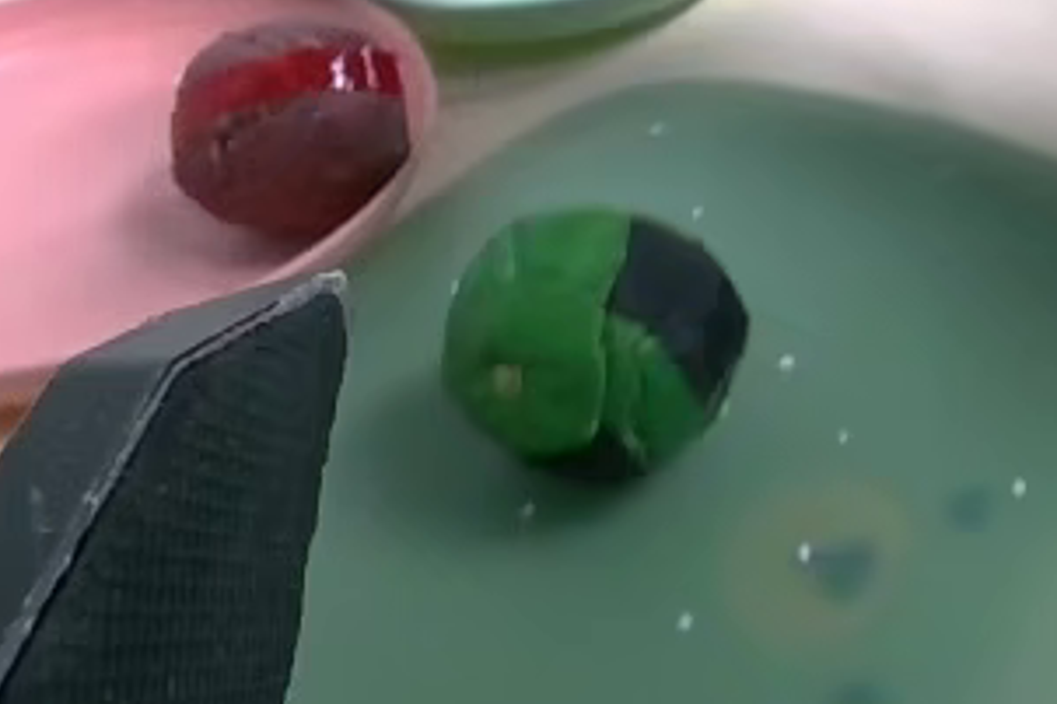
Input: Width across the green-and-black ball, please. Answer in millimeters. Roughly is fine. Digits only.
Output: 56
